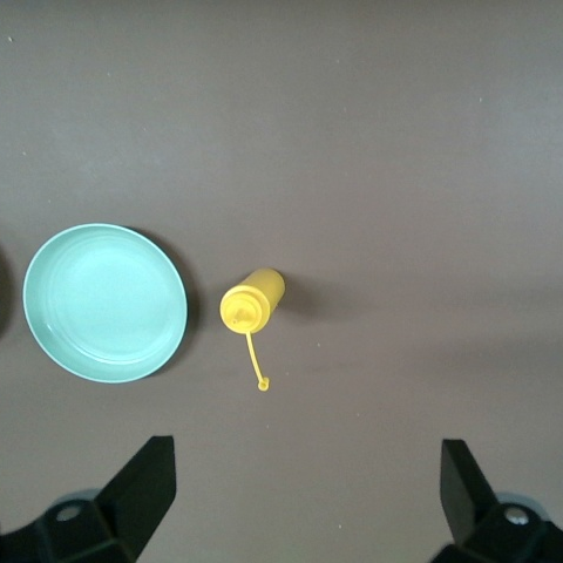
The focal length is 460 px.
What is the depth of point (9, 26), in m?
0.51
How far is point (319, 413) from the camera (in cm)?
59.6
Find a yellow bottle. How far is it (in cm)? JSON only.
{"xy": [249, 304], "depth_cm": 41.9}
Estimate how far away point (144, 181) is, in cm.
54.4
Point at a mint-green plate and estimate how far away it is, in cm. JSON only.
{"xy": [106, 305], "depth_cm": 56.7}
